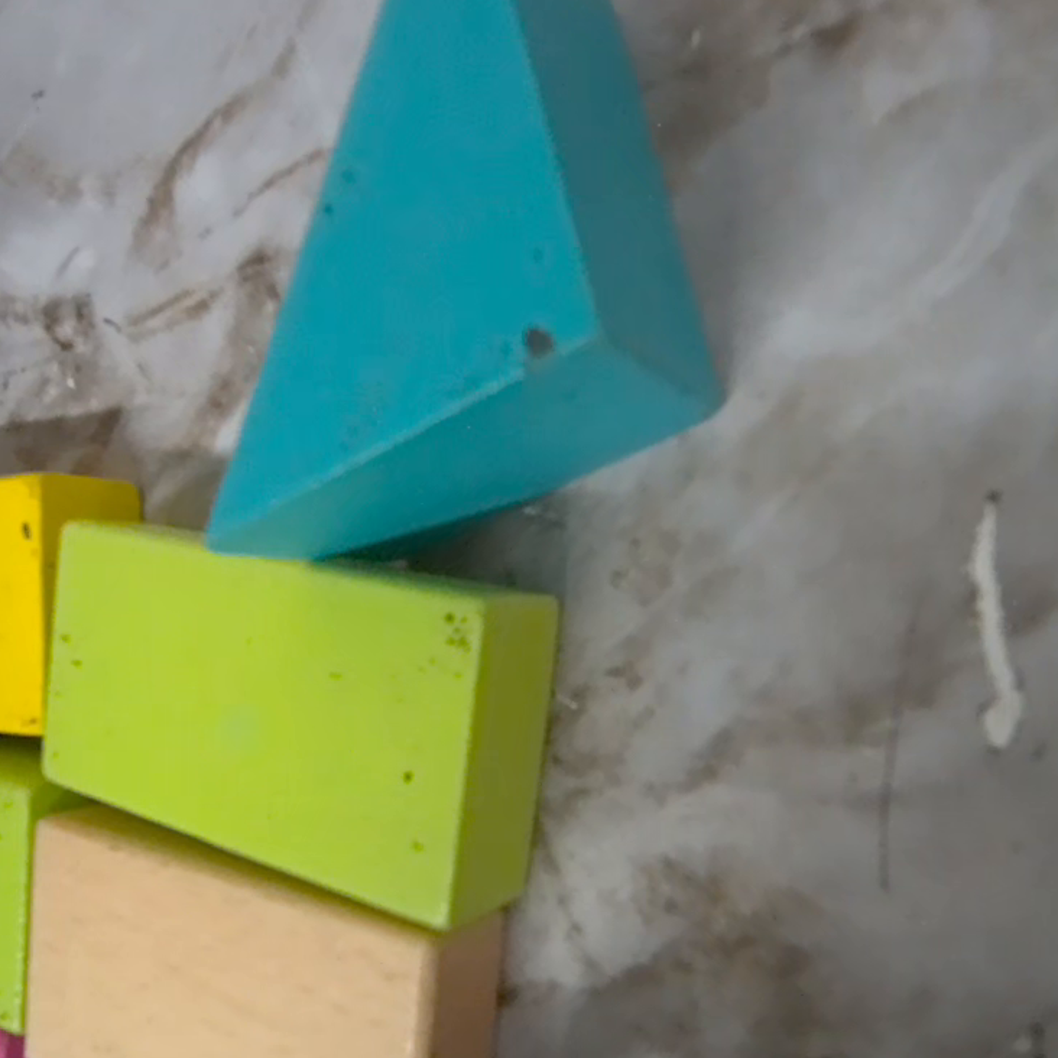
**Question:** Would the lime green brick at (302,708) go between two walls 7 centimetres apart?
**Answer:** Yes

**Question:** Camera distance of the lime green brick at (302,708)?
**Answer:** 9.7 centimetres

